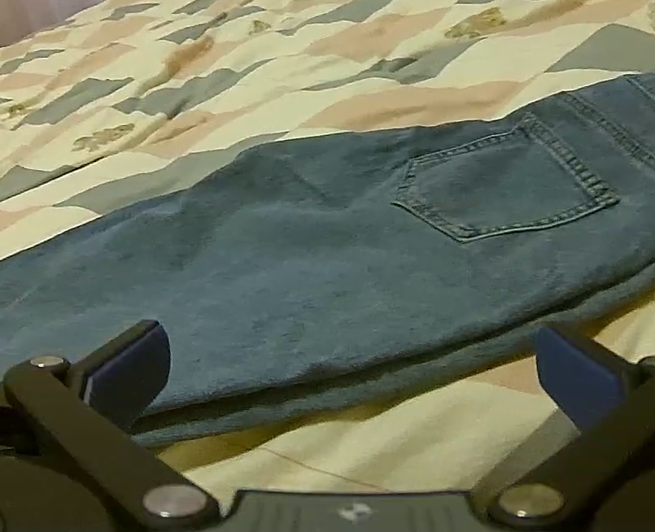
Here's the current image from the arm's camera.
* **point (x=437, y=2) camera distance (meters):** 0.746
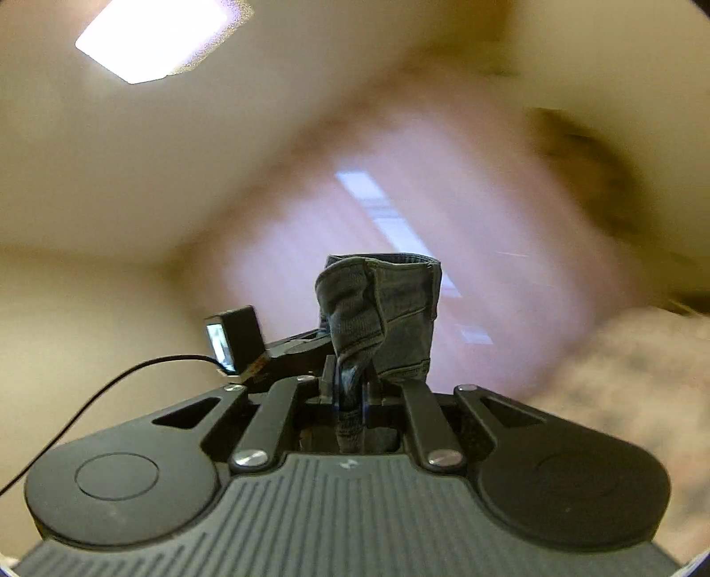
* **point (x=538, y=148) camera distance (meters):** 1.634
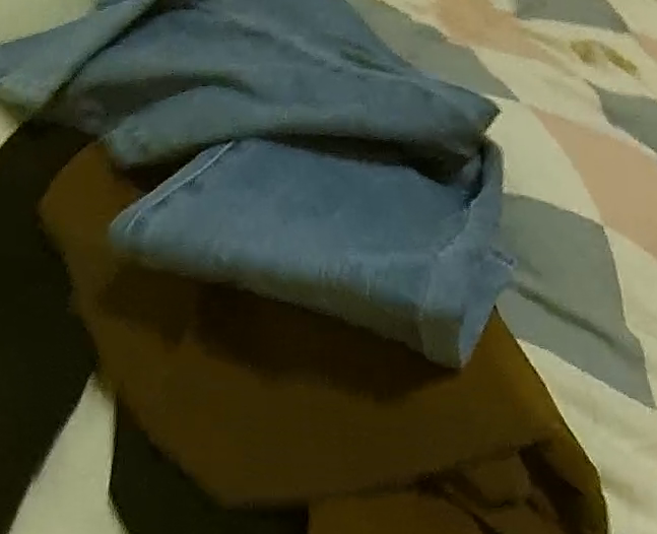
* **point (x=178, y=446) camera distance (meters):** 0.386
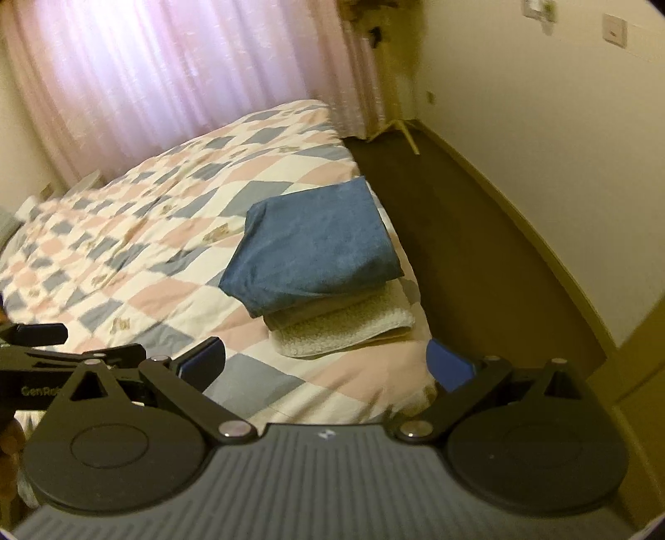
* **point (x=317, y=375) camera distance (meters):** 0.461
